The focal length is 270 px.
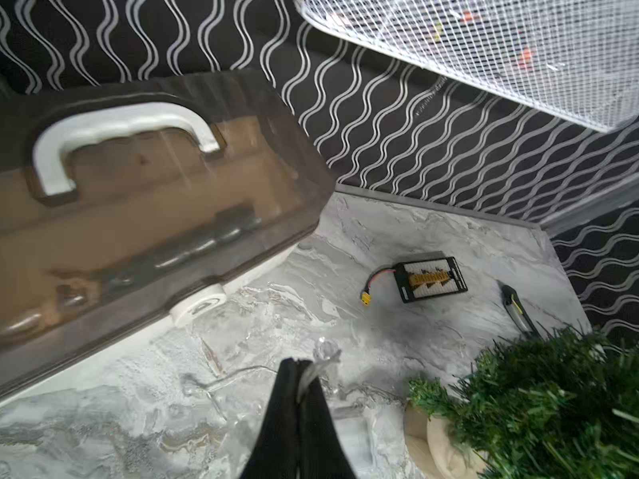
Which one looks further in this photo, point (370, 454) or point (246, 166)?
point (370, 454)

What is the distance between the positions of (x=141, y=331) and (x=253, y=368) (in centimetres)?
17.3

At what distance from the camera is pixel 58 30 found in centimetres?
30.4

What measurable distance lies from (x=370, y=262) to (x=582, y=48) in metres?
0.357

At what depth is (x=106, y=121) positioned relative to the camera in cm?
19.6

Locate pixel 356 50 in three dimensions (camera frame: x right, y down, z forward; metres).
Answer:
(0.049, -0.246, 0.363)

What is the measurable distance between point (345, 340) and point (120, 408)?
0.977ft

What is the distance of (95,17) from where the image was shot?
299 millimetres

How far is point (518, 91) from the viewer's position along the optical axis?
10.73 inches

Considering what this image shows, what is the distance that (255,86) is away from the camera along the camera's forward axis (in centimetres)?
27.6

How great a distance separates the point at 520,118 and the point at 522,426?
479 millimetres

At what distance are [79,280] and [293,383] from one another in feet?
0.508

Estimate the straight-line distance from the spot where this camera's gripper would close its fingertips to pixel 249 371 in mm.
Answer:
304

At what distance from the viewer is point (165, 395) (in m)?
0.317

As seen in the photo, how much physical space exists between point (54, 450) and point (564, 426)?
1.518ft

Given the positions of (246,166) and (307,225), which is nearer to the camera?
(246,166)

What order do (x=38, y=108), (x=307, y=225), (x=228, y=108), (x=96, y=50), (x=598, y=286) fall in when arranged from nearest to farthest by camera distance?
(x=38, y=108) → (x=228, y=108) → (x=307, y=225) → (x=96, y=50) → (x=598, y=286)

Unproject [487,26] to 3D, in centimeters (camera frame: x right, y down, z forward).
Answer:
(13.2, -15.8, 21.4)

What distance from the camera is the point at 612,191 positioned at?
68.7 centimetres

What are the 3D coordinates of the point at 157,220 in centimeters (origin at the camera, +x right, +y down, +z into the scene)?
(-11.7, -1.3, 18.5)

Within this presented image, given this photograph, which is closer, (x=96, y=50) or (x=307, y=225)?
(x=307, y=225)

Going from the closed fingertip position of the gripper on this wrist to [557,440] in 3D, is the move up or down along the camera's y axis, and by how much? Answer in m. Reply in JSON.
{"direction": "down", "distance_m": 0.089}

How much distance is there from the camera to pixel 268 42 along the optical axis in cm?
34.4

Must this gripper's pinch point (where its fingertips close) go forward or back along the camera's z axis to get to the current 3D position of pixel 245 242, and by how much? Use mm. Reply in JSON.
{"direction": "forward", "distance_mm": 126}

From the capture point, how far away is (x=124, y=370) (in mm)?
311

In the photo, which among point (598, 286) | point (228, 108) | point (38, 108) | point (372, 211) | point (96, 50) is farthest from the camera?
point (598, 286)

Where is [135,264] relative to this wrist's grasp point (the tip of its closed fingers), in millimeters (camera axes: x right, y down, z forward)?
(-114, -31, 71)
